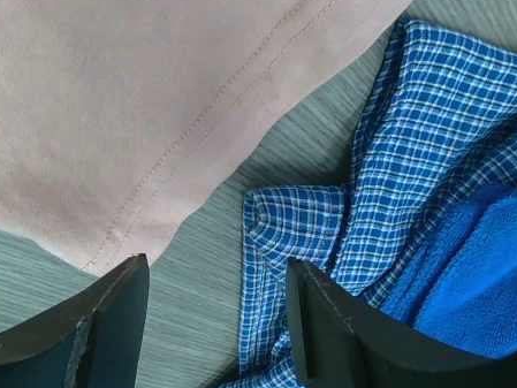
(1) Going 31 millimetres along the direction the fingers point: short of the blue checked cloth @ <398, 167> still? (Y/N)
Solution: Y
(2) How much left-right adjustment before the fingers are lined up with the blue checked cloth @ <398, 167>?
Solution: 71 millimetres to the right
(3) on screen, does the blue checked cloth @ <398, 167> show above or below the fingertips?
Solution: above
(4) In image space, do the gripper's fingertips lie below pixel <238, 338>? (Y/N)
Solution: N
